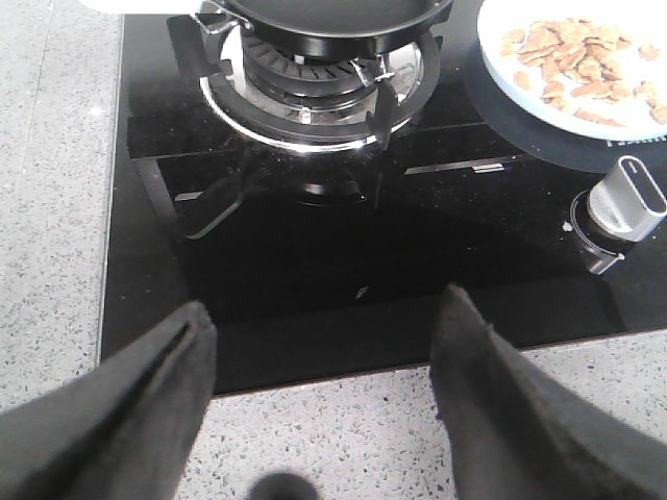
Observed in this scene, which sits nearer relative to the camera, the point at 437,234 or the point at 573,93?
the point at 437,234

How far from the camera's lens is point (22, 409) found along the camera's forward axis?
0.068 meters

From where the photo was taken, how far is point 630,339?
29.3cm

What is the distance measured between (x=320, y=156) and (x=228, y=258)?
0.097m

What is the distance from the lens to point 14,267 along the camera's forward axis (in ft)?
1.008

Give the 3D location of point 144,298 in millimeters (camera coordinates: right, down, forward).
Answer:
(-109, 41, 295)

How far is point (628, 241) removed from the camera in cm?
31.5

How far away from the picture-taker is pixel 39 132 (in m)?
0.363

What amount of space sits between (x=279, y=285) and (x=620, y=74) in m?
0.307

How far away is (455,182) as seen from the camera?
0.346 m

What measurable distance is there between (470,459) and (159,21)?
430 mm

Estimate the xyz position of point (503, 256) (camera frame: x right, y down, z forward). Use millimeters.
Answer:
(104, 18, 316)

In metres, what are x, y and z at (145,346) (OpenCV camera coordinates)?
(-0.033, 0.021, 0.090)

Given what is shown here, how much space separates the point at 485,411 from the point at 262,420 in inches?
7.72

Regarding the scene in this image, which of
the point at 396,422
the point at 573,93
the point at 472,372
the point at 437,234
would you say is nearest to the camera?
the point at 472,372

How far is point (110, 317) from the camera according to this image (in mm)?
289

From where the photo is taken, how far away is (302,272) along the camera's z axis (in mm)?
307

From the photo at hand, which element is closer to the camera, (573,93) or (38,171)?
(38,171)

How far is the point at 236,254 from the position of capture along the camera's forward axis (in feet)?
1.023

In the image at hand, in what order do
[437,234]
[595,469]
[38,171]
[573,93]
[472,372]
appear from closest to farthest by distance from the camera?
1. [595,469]
2. [472,372]
3. [437,234]
4. [38,171]
5. [573,93]

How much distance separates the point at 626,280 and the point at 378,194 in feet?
0.520

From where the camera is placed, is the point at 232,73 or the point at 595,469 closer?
the point at 595,469

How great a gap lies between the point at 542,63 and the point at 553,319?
210 millimetres
